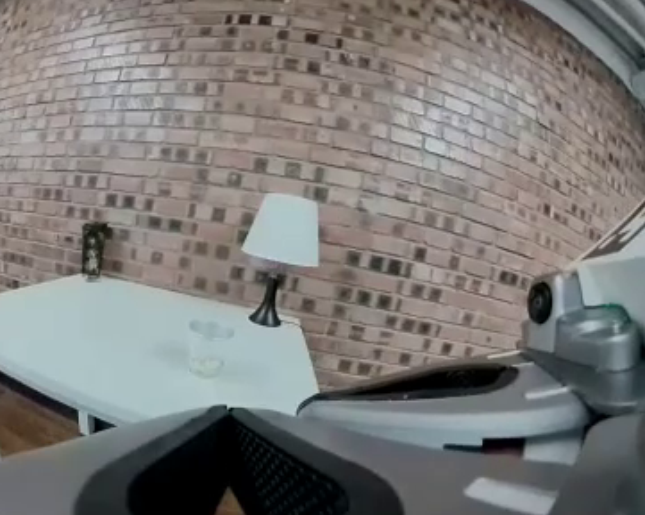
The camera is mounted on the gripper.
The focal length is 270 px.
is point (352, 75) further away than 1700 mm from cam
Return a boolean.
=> False
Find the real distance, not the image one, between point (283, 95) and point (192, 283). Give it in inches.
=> Roughly 28.1 in in a straight line.
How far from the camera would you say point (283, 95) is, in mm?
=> Close to 849 mm.
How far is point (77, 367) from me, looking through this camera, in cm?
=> The camera is 27.9 cm from point (77, 367).
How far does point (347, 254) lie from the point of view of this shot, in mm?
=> 921 mm from the camera.
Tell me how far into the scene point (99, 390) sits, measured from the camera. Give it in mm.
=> That's 259 mm.
